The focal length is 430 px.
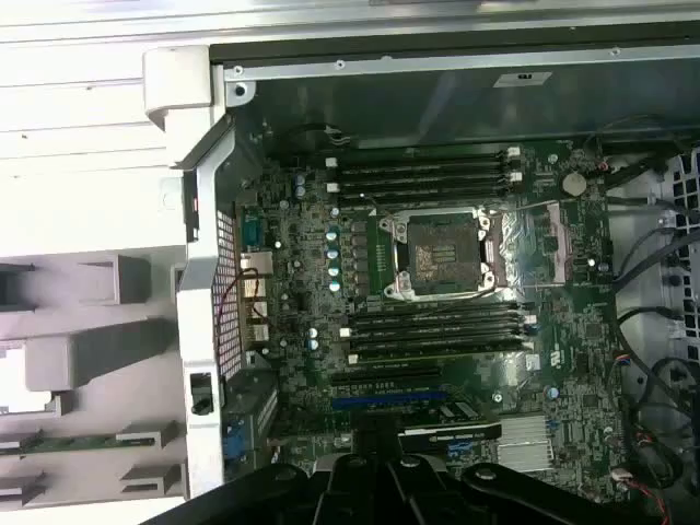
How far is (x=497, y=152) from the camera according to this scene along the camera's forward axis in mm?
362

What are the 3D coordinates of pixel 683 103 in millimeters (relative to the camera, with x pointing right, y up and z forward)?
(234, 115, 300)

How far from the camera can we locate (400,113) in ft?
0.946

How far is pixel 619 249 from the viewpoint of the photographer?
37.8 cm

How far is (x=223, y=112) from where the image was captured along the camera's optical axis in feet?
0.693

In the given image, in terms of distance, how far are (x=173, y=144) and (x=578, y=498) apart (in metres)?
0.213

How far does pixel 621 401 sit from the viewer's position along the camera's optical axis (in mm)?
359

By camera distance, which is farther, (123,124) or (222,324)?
(123,124)

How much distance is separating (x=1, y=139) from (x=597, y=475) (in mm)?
587

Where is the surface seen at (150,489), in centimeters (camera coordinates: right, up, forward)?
(-15.9, -17.7, 34.1)

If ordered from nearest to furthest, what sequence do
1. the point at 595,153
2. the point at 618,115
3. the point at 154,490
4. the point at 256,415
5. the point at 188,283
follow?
the point at 188,283 < the point at 256,415 < the point at 618,115 < the point at 154,490 < the point at 595,153

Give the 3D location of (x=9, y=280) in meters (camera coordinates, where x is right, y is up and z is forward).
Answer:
(-0.290, -0.011, 0.364)

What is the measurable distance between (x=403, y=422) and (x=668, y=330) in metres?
0.261

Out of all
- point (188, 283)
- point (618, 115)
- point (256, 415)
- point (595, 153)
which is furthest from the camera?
point (595, 153)

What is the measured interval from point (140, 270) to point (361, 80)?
0.804ft

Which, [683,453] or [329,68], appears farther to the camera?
[683,453]

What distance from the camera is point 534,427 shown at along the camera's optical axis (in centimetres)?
35.1

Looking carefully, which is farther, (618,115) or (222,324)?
(618,115)

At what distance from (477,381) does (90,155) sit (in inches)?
15.17

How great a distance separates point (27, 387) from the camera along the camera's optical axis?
22.6cm

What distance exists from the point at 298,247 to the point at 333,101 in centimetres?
13.7

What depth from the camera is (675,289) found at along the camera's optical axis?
0.375 m

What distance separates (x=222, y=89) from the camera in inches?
8.31
